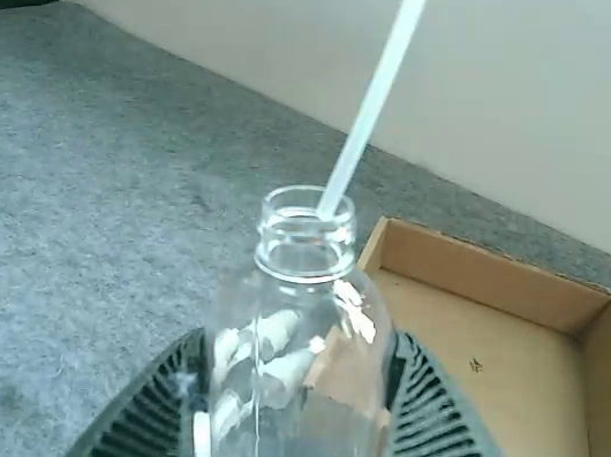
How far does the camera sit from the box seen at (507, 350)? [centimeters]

about 31.5 cm

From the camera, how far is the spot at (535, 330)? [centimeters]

about 33.2 cm

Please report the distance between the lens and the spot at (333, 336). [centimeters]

about 10.9 cm

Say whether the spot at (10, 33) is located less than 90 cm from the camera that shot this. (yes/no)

yes

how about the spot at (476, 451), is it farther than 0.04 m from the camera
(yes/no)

yes

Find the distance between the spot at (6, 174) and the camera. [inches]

about 14.8 in

